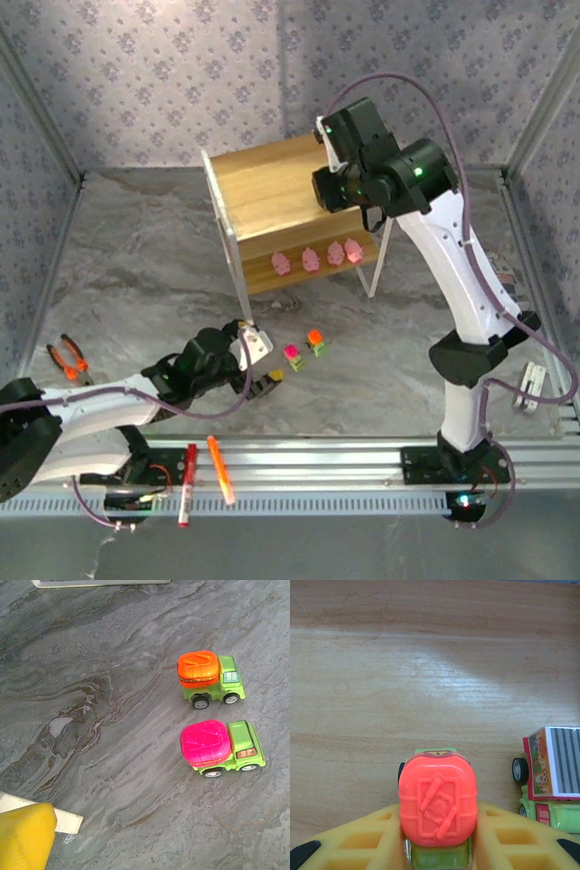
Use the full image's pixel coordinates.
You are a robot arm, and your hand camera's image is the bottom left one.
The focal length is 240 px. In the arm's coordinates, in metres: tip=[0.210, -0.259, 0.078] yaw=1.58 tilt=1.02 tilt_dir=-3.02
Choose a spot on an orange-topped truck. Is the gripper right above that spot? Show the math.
Orange-topped truck: at (204, 676)
Going straight down, the gripper lands at: (189, 836)
Error right in the image ~ 0.020 m
Error up in the image ~ 0.097 m
Image right, in the arm's axes = (cos(yaw), sin(yaw)) = (cos(1.58), sin(1.58)) = (-0.009, 1.000)
Image up, in the arm's axes = (-sin(yaw), cos(yaw)) = (-1.000, -0.009)
Move = error right * image right + error up * image up = 0.020 * (-0.009, 1.000) + 0.097 * (-1.000, -0.009) = (-0.097, 0.019) m
Goal = tip + move = (0.210, -0.259) + (-0.097, 0.019) = (0.113, -0.240) m
Length of the move = sqrt((-0.097)**2 + 0.019**2) = 0.099 m
Lined up (within 0.02 m)? 0.099 >= 0.02, so no
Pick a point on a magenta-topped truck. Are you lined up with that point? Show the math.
Magenta-topped truck: at (216, 744)
Going straight down, the gripper lands at: (189, 836)
Error right in the image ~ 0.022 m
Error up in the image ~ 0.044 m
Image right, in the arm's axes = (cos(yaw), sin(yaw)) = (cos(1.58), sin(1.58)) = (-0.009, 1.000)
Image up, in the arm's axes = (-sin(yaw), cos(yaw)) = (-1.000, -0.009)
Move = error right * image right + error up * image up = 0.022 * (-0.009, 1.000) + 0.044 * (-1.000, -0.009) = (-0.044, 0.022) m
Goal = tip + move = (0.210, -0.259) + (-0.044, 0.022) = (0.166, -0.237) m
Length of the move = sqrt((-0.044)**2 + 0.022**2) = 0.049 m
Lined up (within 0.02 m)? 0.049 >= 0.02, so no
